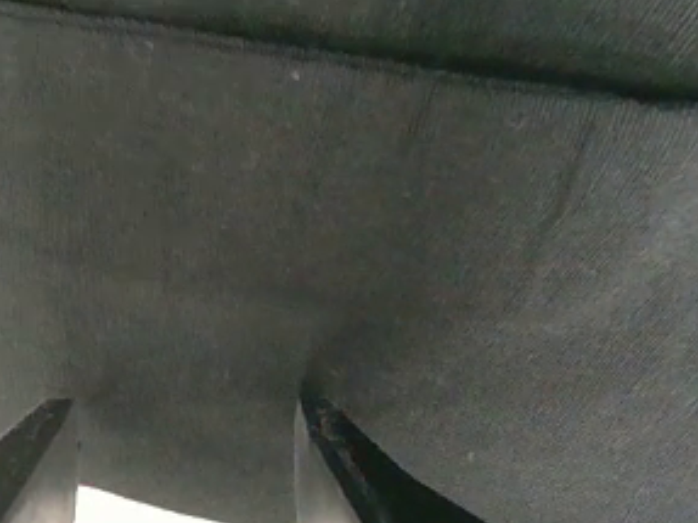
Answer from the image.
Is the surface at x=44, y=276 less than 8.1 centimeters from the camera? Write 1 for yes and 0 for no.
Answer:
0
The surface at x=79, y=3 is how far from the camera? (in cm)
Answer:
10.4 centimeters.
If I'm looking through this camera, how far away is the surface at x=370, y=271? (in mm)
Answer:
131 millimeters.
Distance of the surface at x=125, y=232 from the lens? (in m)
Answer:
0.129 meters.
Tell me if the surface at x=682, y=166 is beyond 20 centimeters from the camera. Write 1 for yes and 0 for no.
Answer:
0
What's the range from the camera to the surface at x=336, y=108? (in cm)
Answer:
11.1 centimeters.
